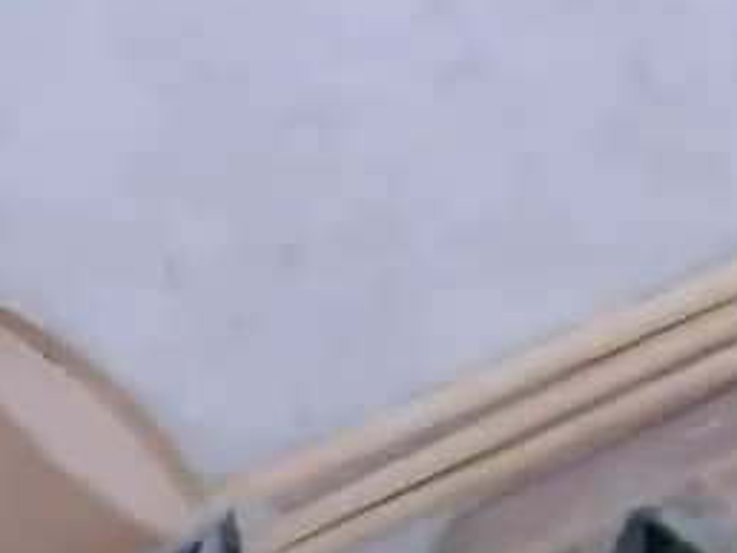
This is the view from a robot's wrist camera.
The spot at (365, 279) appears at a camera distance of 8.6 in.
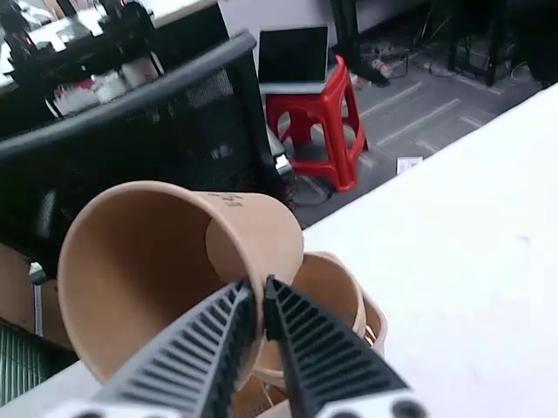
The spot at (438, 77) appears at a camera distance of 76.3 in.
